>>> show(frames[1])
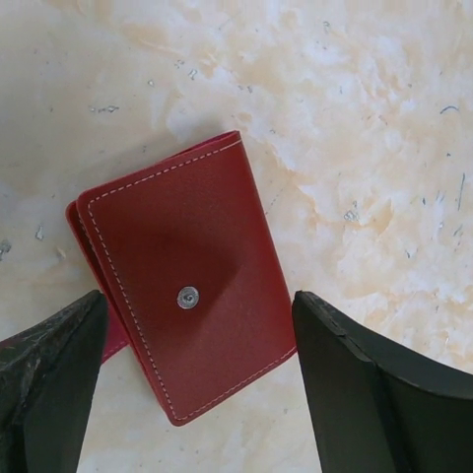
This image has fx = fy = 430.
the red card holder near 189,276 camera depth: 0.164 m
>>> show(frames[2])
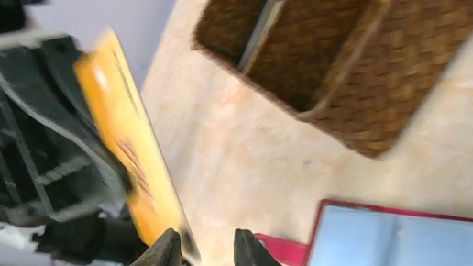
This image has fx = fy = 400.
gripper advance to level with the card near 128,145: 0.036 m
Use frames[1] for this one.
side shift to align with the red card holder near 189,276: Left: 0.005 m
